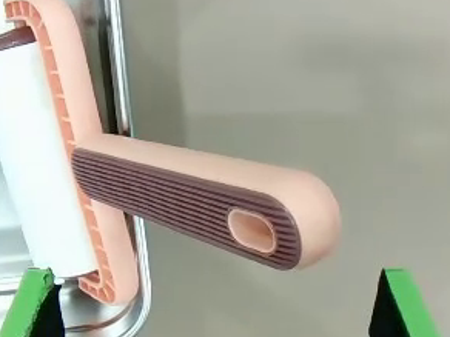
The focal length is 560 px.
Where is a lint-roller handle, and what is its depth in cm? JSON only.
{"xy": [272, 214], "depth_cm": 13.0}
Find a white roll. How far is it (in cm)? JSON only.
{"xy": [17, 99], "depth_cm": 21.0}
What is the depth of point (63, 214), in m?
0.222
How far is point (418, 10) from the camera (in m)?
0.283
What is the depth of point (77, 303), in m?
0.246
